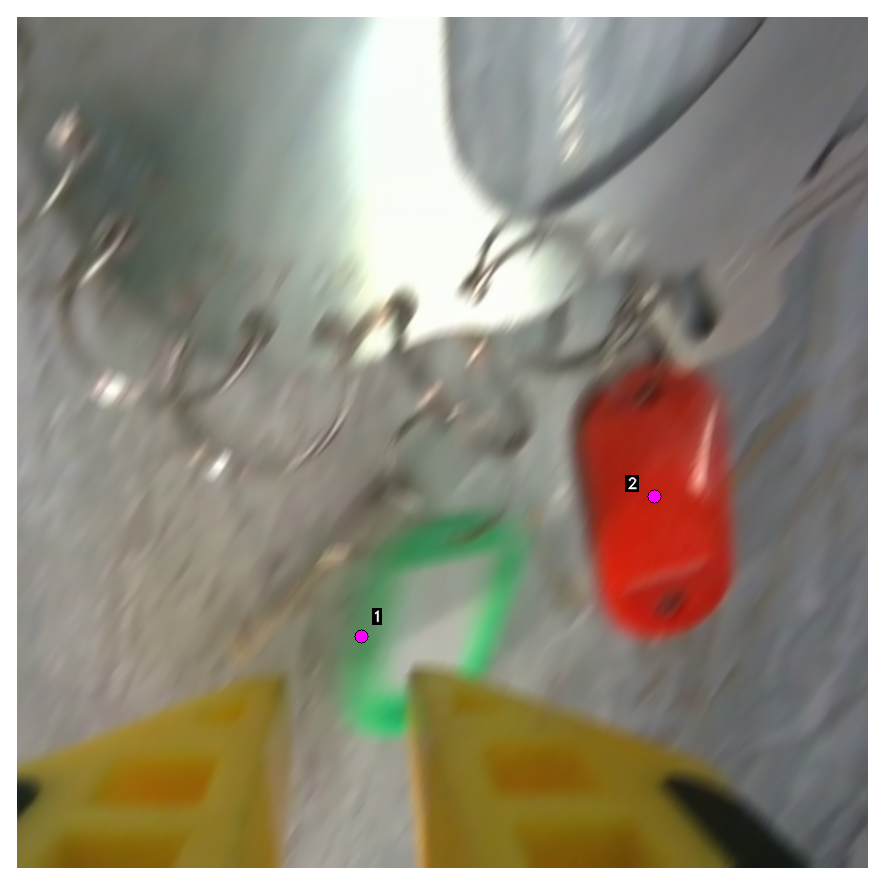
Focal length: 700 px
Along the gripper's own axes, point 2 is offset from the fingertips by 4.6 cm to the right, 2.0 cm up and 2.2 cm forward.
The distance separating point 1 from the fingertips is 1.6 cm.
